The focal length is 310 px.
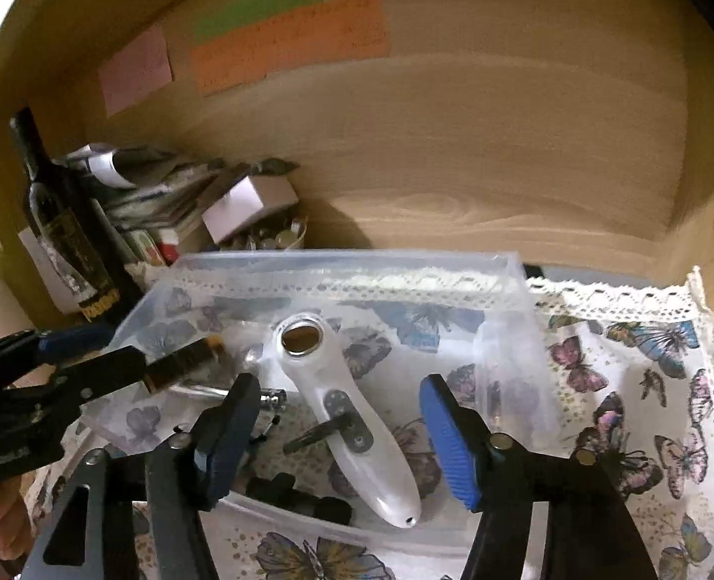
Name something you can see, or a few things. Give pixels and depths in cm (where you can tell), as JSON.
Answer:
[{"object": "clear plastic box", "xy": [347, 264]}, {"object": "dark wine bottle", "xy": [67, 233]}, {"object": "orange cap", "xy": [214, 343]}, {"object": "small black adapter", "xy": [296, 499], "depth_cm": 13.5}]

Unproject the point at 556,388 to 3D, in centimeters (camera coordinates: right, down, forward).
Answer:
(13.7, 6.5, 17.1)

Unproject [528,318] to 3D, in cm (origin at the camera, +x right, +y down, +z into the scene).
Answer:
(8.3, 1.3, 13.3)

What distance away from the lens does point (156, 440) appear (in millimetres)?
174

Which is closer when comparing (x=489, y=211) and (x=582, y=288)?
(x=582, y=288)

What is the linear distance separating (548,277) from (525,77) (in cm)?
18.0

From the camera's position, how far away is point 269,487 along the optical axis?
0.466 ft

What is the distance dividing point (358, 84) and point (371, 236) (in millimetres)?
161

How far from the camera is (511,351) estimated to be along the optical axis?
0.203 meters

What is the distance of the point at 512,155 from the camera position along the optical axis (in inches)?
9.34

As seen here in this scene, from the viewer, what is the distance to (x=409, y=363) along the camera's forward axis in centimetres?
21.1

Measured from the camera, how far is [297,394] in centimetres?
19.6

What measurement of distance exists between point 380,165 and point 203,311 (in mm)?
222

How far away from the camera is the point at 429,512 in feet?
0.424

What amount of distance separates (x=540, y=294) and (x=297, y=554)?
26.2 cm

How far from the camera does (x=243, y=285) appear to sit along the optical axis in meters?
0.271

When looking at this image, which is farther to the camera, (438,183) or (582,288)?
(438,183)

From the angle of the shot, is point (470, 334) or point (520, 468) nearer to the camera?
point (520, 468)
